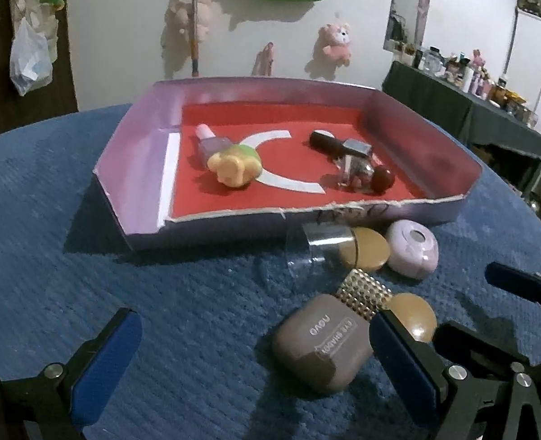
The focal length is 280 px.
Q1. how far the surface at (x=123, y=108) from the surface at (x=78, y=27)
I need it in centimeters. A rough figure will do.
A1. 120 cm

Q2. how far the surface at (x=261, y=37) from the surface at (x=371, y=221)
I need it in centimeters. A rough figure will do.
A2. 140 cm

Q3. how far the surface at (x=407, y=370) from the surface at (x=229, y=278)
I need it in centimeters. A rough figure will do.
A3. 12 cm

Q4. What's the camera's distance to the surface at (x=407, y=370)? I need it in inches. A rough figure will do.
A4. 3 in

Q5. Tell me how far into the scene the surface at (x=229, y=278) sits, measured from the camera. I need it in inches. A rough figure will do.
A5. 7 in

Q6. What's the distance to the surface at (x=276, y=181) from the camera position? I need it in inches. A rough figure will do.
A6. 10 in

